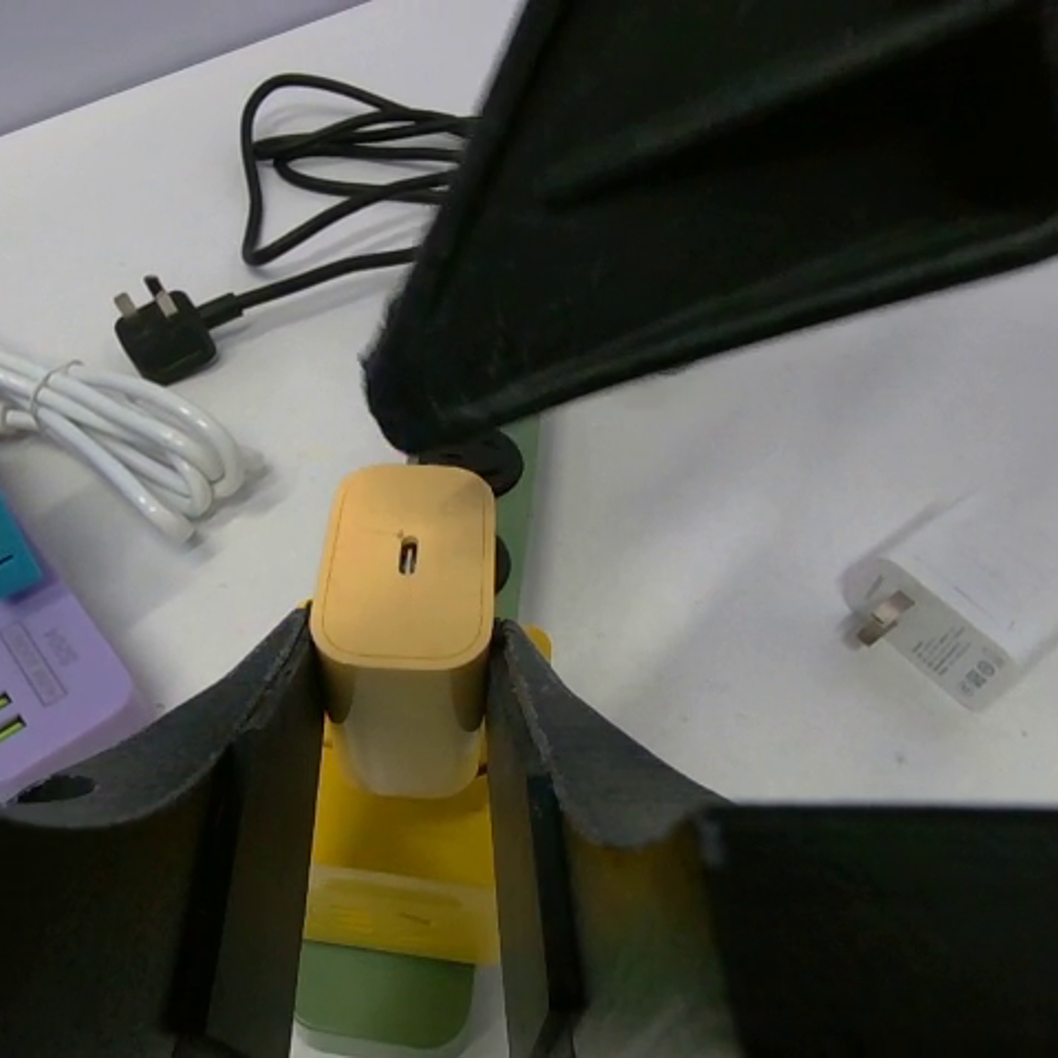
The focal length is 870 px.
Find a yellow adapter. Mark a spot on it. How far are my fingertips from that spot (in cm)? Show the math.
Where the fingertips would meet: at (409, 637), depth ≈ 14.9 cm
Yellow adapter: at (406, 596), depth ≈ 13.0 cm
Forward = object depth − fingertip depth = 13.0 − 14.9 = -1.9 cm
Right of the fingertips ≈ 0.0 cm
Down from the fingertips ≈ -0.8 cm
Distance = √(forward² + right² + down²) = √((-1.9)² + 0.0² + (-0.8)²) = 2.1 cm
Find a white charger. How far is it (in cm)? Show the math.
Position in the image: (973, 596)
Opposite edges: (904, 655), (1031, 529)
Size in the image = √((1031 − 904)² + (655 − 529)²) = 179 px
True size ≈ 6.0 cm
Depth = focal length × true size ÷ size in the image = 870 × 6.0 ÷ 179 = 29.2 cm
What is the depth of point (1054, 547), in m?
0.285
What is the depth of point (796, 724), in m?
0.278
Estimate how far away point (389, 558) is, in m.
0.134
